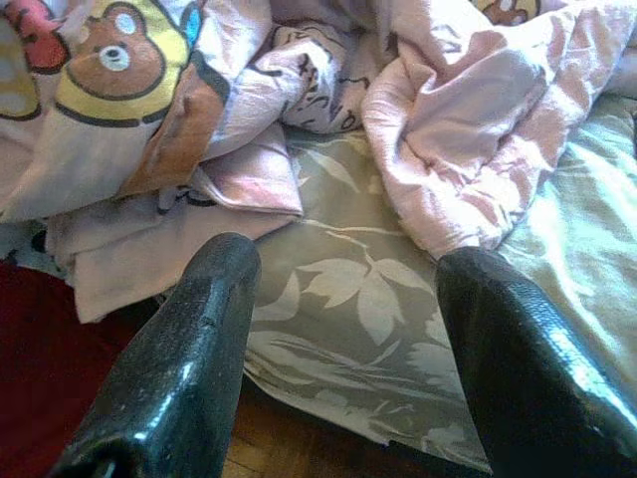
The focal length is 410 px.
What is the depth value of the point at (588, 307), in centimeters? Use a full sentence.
The camera sees the point at (588, 307) at a depth of 25.3 cm.
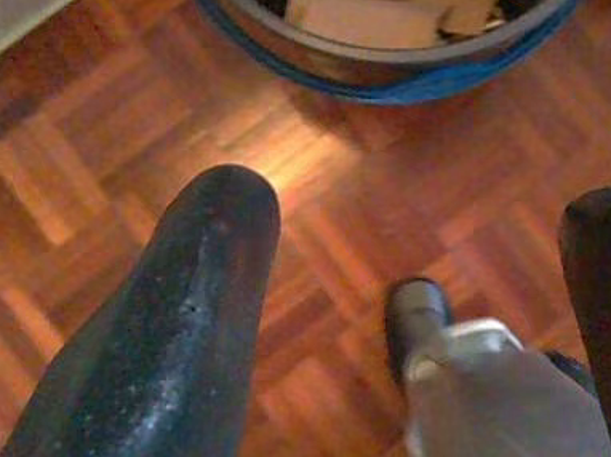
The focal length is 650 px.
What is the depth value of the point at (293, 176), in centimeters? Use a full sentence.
The camera sees the point at (293, 176) at a depth of 66.3 cm.
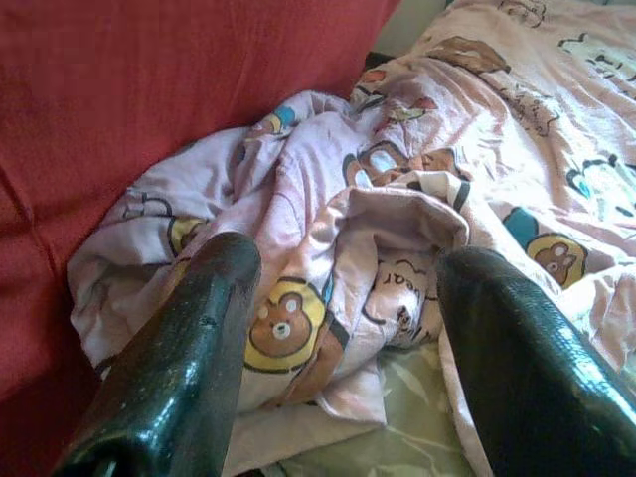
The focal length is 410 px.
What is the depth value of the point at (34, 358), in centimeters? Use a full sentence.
The camera sees the point at (34, 358) at a depth of 36.0 cm.
